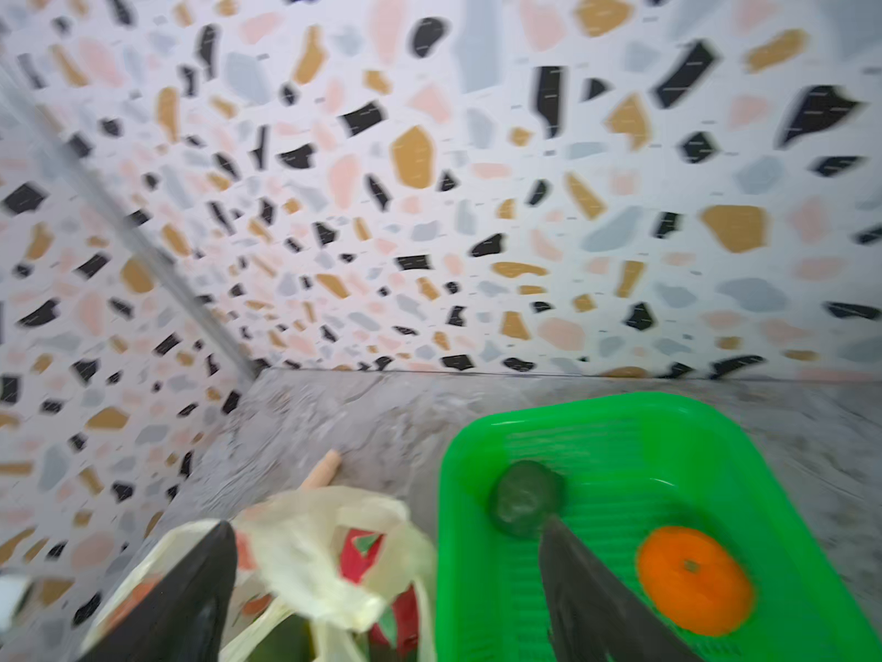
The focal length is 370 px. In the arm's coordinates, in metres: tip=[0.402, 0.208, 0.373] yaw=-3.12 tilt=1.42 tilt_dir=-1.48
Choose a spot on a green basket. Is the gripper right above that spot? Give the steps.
Green basket: at (655, 460)
Where the gripper would land: below the image
Error right in the image ≈ 0.164 m
Error up in the image ≈ 0.185 m
Image right, in the arm's axes = (cos(yaw), sin(yaw)) = (cos(-3.12), sin(-3.12)) = (-1.000, -0.022)
Image up, in the arm's axes = (-sin(yaw), cos(yaw)) = (0.022, -1.000)
Move = error right × image right + error up × image up = 0.164 × (-1.000, -0.022) + 0.185 × (0.022, -1.000) = (-0.160, -0.189) m
Goal = tip + move = (0.402, 0.208) + (-0.160, -0.189) = (0.242, 0.019) m
Distance to move = √((-0.160)² + (-0.189)²) = 0.248 m
Lined up (within 0.02 m)? 0.248 ≥ 0.02, so no
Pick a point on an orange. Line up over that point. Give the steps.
Orange: at (695, 582)
Where the gripper would land: below the image
Error right in the image ≈ 0.135 m
Error up in the image ≈ 0.076 m
Image right, in the arm's axes = (cos(yaw), sin(yaw)) = (cos(-3.12), sin(-3.12)) = (-1.000, -0.022)
Image up, in the arm's axes = (-sin(yaw), cos(yaw)) = (0.022, -1.000)
Move = error right × image right + error up × image up = 0.135 × (-1.000, -0.022) + 0.076 × (0.022, -1.000) = (-0.133, -0.079) m
Goal = tip + move = (0.402, 0.208) + (-0.133, -0.079) = (0.269, 0.129) m
Distance to move = √((-0.133)² + (-0.079)²) = 0.155 m
Already lined up (within 0.02 m)? 0.155 ≥ 0.02, so no
